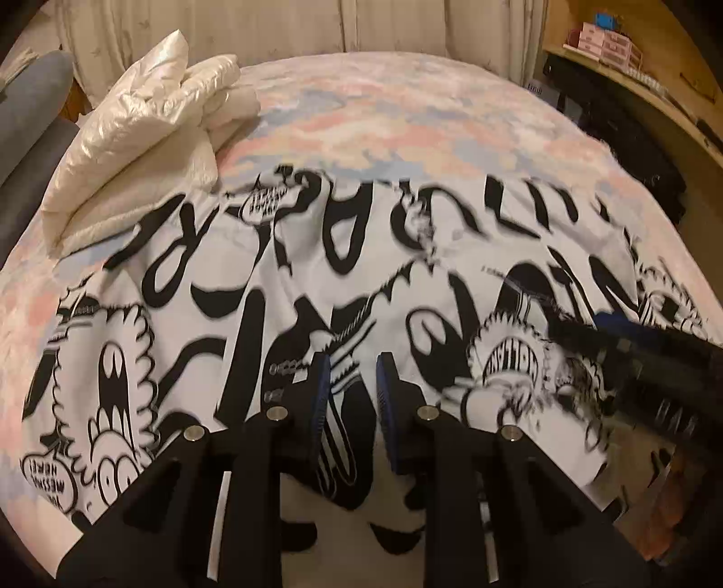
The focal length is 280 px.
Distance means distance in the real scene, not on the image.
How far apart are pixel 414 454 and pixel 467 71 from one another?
111.1cm

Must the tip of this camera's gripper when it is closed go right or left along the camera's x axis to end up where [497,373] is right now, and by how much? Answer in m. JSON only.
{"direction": "right", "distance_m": 0.075}

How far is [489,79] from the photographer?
27.00 inches

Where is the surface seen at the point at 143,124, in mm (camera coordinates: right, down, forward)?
(-207, -159, 176)

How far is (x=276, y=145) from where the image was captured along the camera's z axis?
1.058ft

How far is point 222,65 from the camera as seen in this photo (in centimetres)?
27.6

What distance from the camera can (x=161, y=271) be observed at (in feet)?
0.583

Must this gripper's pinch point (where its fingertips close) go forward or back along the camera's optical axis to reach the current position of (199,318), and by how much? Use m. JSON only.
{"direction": "forward", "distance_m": 0.030}

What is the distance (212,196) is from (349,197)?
5.23 inches

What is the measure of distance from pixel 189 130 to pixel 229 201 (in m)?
0.142

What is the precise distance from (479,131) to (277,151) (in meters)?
0.322

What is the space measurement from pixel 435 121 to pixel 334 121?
6.57 inches

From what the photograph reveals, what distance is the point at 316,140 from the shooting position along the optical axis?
1.082 feet

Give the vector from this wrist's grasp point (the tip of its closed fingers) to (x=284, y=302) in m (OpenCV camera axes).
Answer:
(-0.044, -0.026, 0.034)

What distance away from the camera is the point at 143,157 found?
0.212 m

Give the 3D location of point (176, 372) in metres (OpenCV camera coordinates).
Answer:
(-0.109, 0.052, 0.137)

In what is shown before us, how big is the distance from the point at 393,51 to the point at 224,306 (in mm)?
1253

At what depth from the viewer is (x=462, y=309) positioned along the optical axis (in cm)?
15.1

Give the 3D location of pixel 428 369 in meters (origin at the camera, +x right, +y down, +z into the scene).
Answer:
(0.036, 0.041, 0.133)

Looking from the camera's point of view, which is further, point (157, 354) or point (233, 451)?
point (157, 354)

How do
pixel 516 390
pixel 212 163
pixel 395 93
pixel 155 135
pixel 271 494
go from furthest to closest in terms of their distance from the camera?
pixel 395 93 > pixel 212 163 > pixel 155 135 > pixel 516 390 > pixel 271 494

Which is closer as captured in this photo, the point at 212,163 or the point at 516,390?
the point at 516,390

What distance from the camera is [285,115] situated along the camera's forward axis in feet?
1.282

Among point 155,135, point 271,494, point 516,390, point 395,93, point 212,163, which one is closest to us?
point 271,494

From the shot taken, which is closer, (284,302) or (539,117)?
(284,302)

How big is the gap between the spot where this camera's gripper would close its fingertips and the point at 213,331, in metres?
0.092

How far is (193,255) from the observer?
189 millimetres
